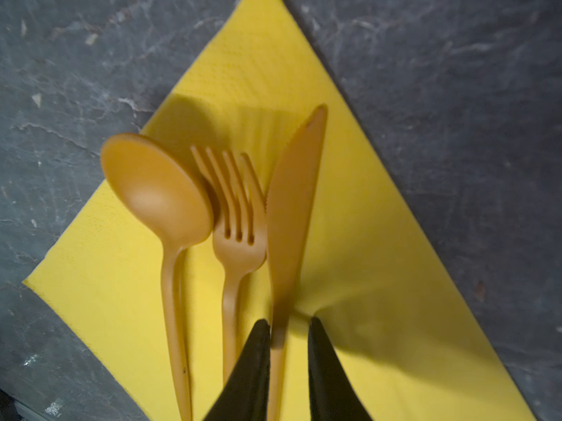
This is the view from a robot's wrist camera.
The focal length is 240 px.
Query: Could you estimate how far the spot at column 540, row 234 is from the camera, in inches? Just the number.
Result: 2.5
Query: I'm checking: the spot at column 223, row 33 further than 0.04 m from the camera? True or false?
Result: true
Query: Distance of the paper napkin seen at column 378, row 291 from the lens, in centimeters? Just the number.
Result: 8.3
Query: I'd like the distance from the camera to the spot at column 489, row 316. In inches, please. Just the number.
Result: 2.9
